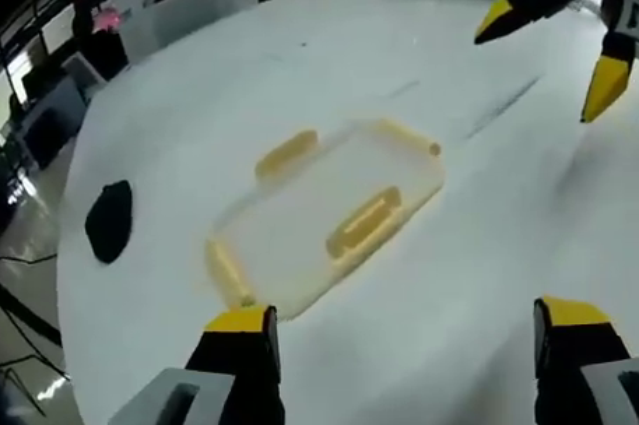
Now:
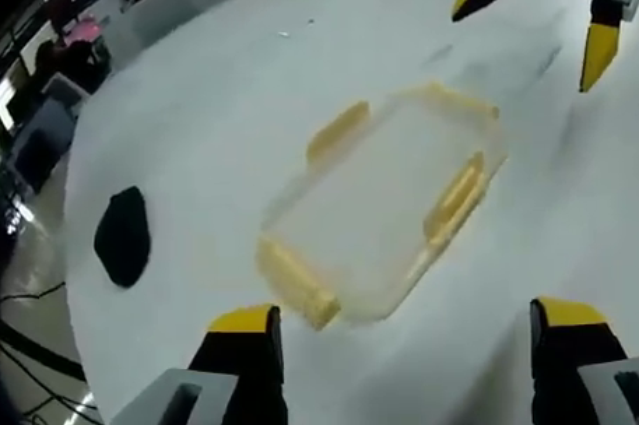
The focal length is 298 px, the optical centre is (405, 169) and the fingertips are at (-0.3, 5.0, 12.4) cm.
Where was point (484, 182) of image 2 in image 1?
[405, 212]
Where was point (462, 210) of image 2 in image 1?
[374, 236]
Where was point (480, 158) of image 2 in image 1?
[394, 192]
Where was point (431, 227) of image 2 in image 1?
[335, 248]
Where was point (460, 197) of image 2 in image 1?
[368, 226]
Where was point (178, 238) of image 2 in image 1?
[154, 229]
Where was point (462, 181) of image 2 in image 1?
[367, 212]
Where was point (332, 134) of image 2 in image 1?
[278, 158]
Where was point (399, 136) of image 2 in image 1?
[342, 164]
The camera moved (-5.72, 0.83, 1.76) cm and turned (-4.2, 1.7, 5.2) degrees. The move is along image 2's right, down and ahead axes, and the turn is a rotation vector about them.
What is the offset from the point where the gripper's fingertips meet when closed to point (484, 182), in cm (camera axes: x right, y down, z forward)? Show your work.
Match in image 1: (405, 212)
Lens distortion: small
Corrected for the turn = (405, 212) rotated by (4.2, -1.7, -5.2) degrees = (399, 190)
Parallax in x = 399 - 484 = -85 px
Pixels from centre = 399 - 405 = -6 px
Depth = (focal length * move right - pixels from centre * move ahead) / parallax = (298 * (-5.72) - (-6) * 1.76) / (-85) = (-1704.56 - (-10.56)) / (-85) = -1694 / (-85) = 19.9 cm
Right of the camera = (x - centre x) * depth / focal length = (484 - 405) * 19.9 / 298 = 5.3 cm
Down from the camera = (y - centre y) * depth / focal length = (182 - 169) * 19.9 / 298 = 0.9 cm
From the fingertips = (right, down, depth) - fingertips = (5.3, 0.9, 19.9) - (-0.3, 5.0, 12.4) = (5.6, -4.1, 7.5) cm
Is that point where the fingertips would close? no
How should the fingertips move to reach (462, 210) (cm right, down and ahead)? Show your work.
Match in image 1: (374, 236)
Lens distortion: small
Corrected for the turn = (374, 236) rotated by (4.2, -1.7, -5.2) degrees = (371, 216)
Parallax in x = 371 - 462 = -91 px
Pixels from centre = 371 - 405 = -34 px
Depth = (focal length * move right - pixels from centre * move ahead) / parallax = (298 * (-5.72) - (-34) * 1.76) / (-91) = (-1704.56 - (-59.84)) / (-91) = -1644.72 / (-91) = 18.1 cm
Right of the camera = (x - centre x) * depth / focal length = (462 - 405) * 18.1 / 298 = 3.5 cm
Down from the camera = (y - centre y) * depth / focal length = (210 - 169) * 18.1 / 298 = 2.5 cm
From the fingertips = (right, down, depth) - fingertips = (3.5, 2.5, 18.1) - (-0.3, 5.0, 12.4) = (3.8, -2.5, 5.7) cm
Is that point where the fingertips would close? no
